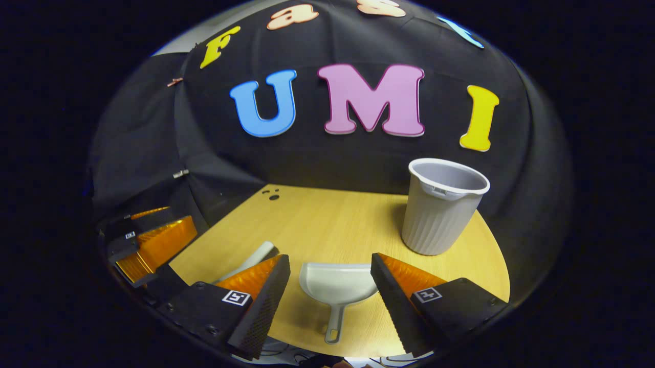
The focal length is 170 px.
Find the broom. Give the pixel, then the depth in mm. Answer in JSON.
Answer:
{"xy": [252, 260], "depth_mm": 338}

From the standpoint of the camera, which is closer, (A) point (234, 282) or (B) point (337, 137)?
(A) point (234, 282)

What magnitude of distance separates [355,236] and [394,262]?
0.40 m

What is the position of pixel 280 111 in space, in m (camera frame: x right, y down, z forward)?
(-0.187, -0.334, 0.550)

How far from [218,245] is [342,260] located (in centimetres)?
42.2

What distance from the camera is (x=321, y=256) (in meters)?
0.43

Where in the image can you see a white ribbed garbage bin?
(442,212)

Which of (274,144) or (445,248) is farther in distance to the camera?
(274,144)

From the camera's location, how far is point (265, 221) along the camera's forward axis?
1.883 feet

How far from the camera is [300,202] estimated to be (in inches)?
27.18

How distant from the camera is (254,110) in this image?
1.820 feet

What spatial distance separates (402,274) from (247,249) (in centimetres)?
48.7

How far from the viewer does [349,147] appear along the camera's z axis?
598 mm

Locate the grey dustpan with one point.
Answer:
(337, 286)

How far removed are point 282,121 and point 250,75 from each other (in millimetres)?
289

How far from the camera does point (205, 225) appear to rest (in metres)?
0.73

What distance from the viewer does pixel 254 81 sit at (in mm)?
468

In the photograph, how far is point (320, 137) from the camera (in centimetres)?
59.5

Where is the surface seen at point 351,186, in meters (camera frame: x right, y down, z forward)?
(0.096, -0.009, 0.710)
